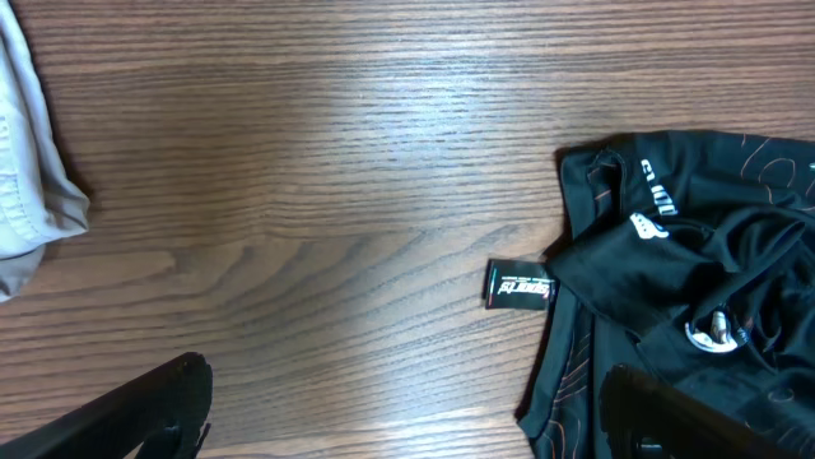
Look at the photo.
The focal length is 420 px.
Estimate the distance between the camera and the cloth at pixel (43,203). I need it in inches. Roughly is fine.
approx. 7in

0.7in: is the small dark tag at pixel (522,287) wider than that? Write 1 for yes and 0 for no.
1

